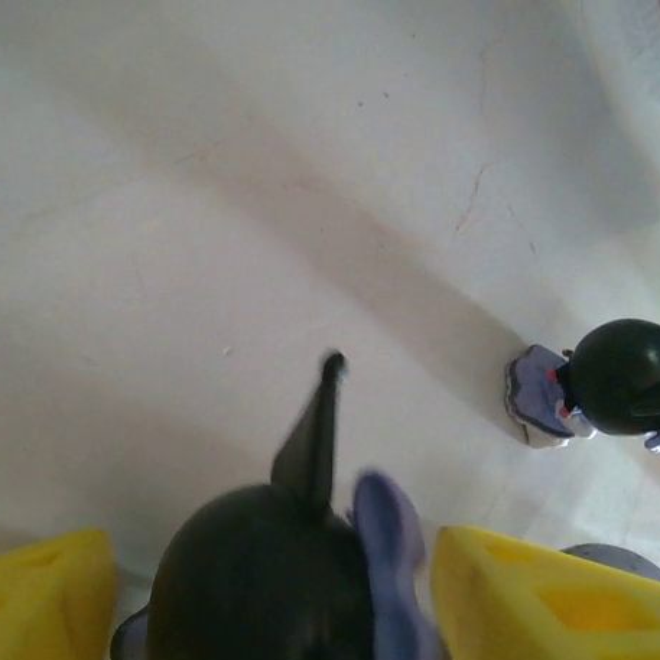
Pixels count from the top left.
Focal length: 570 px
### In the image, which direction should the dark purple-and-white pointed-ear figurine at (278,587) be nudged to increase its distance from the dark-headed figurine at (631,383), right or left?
left

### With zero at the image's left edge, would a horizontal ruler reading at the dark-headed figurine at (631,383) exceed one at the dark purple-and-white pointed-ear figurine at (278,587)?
yes

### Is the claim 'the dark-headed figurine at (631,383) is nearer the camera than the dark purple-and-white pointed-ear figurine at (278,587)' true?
no

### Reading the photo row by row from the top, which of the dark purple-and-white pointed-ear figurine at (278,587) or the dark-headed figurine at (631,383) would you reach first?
the dark-headed figurine

